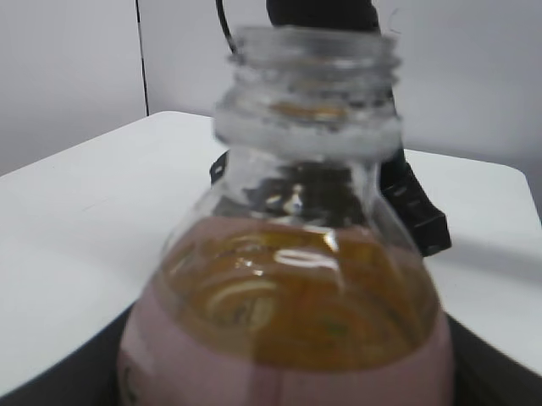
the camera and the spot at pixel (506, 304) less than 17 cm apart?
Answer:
No.
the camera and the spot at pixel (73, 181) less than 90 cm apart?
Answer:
Yes.
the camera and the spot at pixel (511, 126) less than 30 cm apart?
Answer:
No.
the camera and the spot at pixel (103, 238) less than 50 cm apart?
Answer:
Yes.
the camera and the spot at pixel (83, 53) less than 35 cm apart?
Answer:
No.
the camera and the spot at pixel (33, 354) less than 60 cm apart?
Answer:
Yes.
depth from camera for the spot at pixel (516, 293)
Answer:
33.9 cm.
